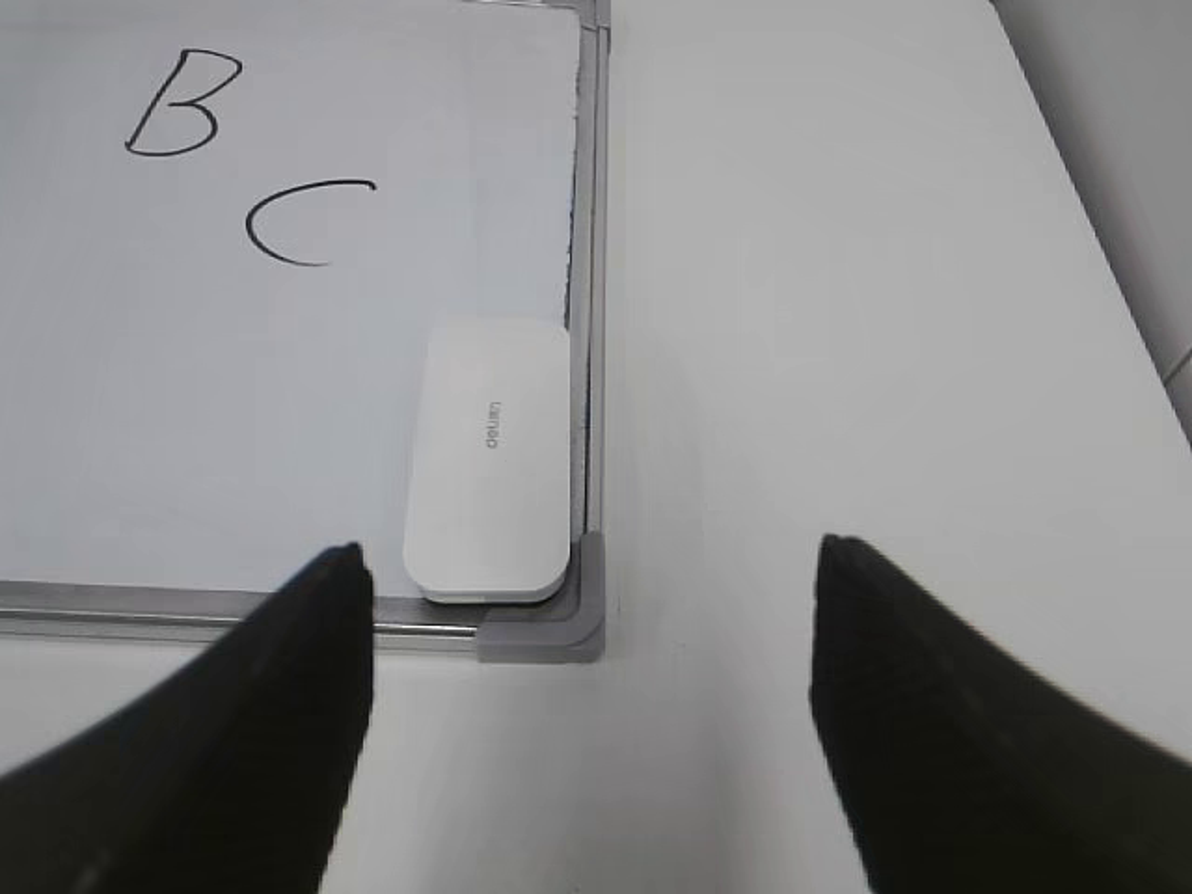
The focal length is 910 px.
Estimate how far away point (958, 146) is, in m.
0.534
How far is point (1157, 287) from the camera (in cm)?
47.3
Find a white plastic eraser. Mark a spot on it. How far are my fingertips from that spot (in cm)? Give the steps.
Where the fingertips would meet: at (591, 604), depth ≈ 12.1 cm
White plastic eraser: at (488, 462), depth ≈ 37.2 cm
Ahead = object depth − fingertip depth = 37.2 − 12.1 = 25.1 cm
Right of the fingertips ≈ -4.4 cm
Down from the fingertips ≈ -0.5 cm
Distance = √(ahead² + right² + down²) = √(25.1² + (-4.4)² + (-0.5)²) = 25.5 cm
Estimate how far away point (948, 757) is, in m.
0.083
